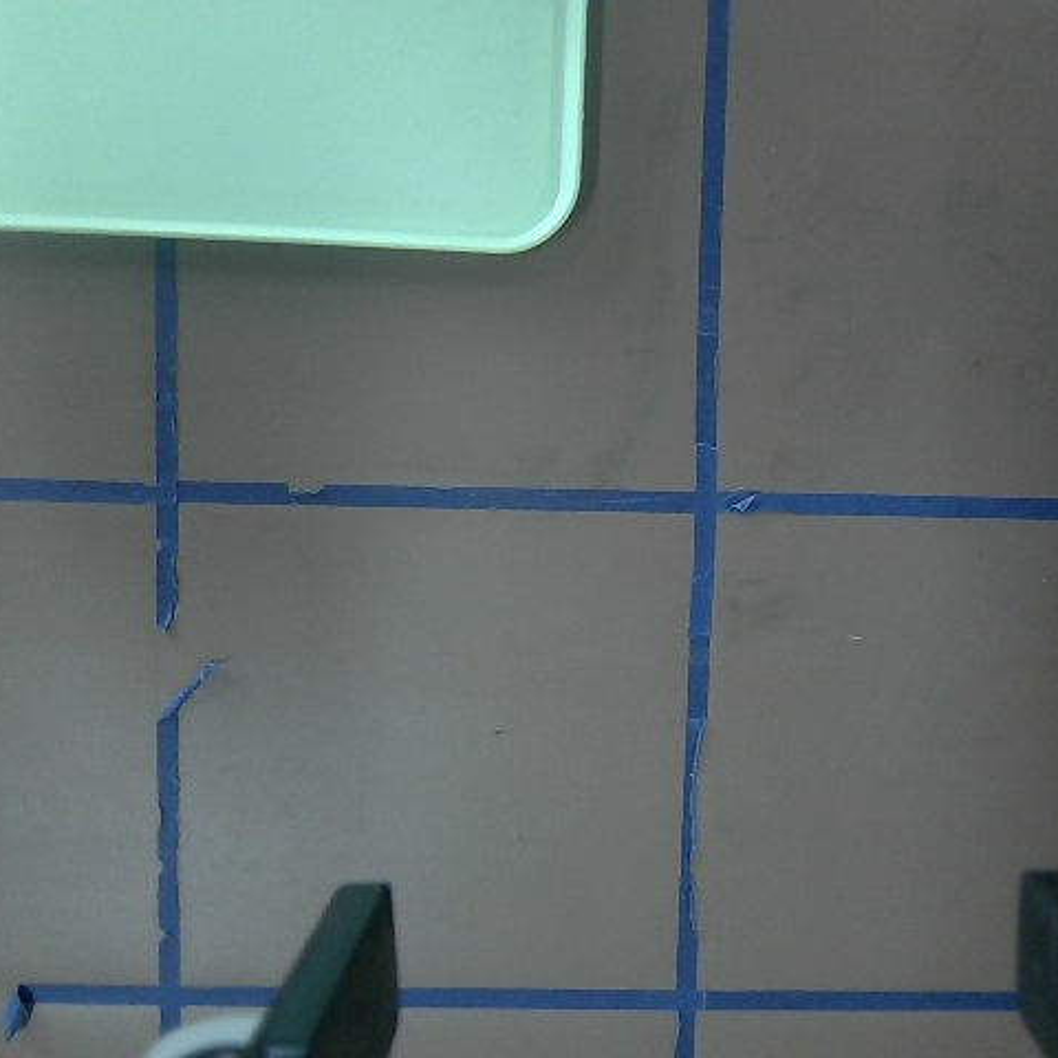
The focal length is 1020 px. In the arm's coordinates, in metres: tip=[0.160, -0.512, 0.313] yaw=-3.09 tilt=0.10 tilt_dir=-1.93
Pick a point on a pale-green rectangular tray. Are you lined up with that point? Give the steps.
Pale-green rectangular tray: at (362, 122)
Going straight down, the gripper lands at: (630, 649)
Offset right in the picture ~ -0.111 m
Offset up in the picture ~ 0.236 m
Picture right, in the arm's axes = (cos(yaw), sin(yaw)) = (cos(-3.09), sin(-3.09)) = (-0.999, -0.052)
Picture up, in the arm's axes = (-sin(yaw), cos(yaw)) = (0.052, -0.999)
Move = offset right * picture right + offset up * picture up = -0.111 * (-0.999, -0.052) + 0.236 * (0.052, -0.999) = (0.123, -0.230) m
Goal = tip + move = (0.160, -0.512) + (0.123, -0.230) = (0.283, -0.742) m
Length of the move = sqrt(0.123**2 + (-0.230)**2) = 0.261 m
Lined up (within 0.02 m)? 0.261 >= 0.02, so no
